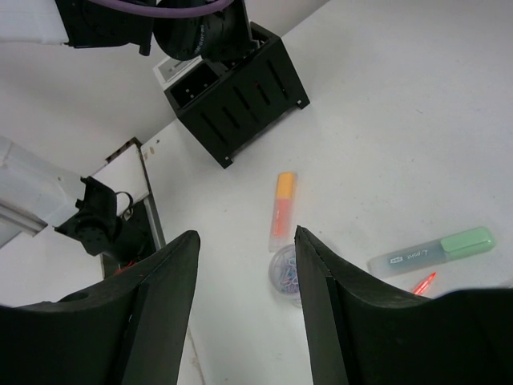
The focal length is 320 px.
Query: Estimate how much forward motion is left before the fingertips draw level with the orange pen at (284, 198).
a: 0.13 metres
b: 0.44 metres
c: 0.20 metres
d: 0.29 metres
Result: c
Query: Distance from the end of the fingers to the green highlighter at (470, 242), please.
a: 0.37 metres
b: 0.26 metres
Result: b
